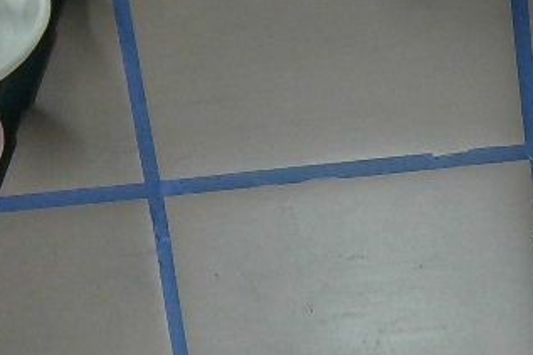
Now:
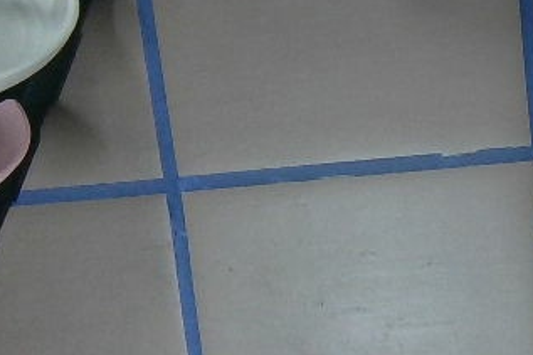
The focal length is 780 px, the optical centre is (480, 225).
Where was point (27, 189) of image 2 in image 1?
[4, 195]
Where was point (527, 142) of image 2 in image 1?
[520, 140]
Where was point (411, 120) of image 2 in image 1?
[399, 119]
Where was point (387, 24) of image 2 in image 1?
[373, 20]
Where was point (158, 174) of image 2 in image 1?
[140, 178]
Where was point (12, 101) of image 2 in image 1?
out of view
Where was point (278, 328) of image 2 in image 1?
[266, 336]
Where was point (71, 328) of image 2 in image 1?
[53, 338]
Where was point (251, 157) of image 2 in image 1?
[235, 159]
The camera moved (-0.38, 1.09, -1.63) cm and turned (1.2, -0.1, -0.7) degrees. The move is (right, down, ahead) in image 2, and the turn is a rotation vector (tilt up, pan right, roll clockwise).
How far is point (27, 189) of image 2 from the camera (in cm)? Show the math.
Match in image 1: (4, 195)
Lens distortion: small
Without the rotation = (4, 195) rotated by (-1.2, 0.1, 0.7) degrees = (6, 206)
Shift in x = 6 - 27 = -21 px
Pixels from centre = 6 - 480 = -474 px
Depth = (focal length * move right - pixels from centre * move ahead) / shift = (780 * (-0.38) - (-474) * (-1.63)) / (-21) = (-296.4 - 772.62) / (-21) = -1069.02 / (-21) = 50.9 cm
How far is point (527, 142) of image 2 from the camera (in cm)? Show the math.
Match in image 1: (520, 140)
Lens distortion: small
Without the rotation = (520, 140) rotated by (-1.2, 0.1, 0.7) degrees = (522, 157)
Shift in y = 157 - 142 = 15 px
Pixels from centre = 157 - 225 = -68 px
Depth = (focal length * move down - pixels from centre * move ahead) / shift = (780 * 1.09 - (-68) * (-1.63)) / 15 = (850.2 - 110.84) / 15 = 739.36 / 15 = 49.3 cm
